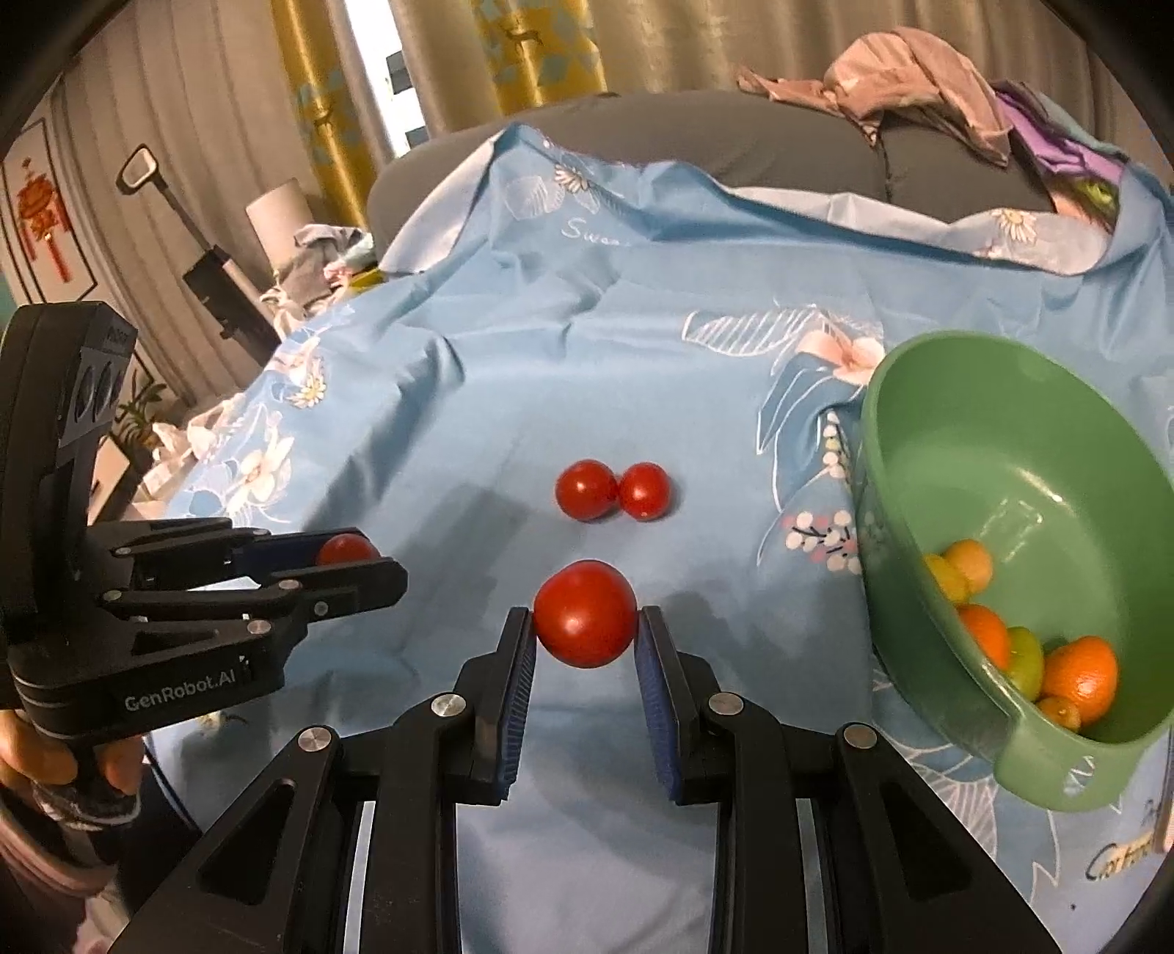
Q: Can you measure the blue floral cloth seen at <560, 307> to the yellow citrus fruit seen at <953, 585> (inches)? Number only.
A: 12.6
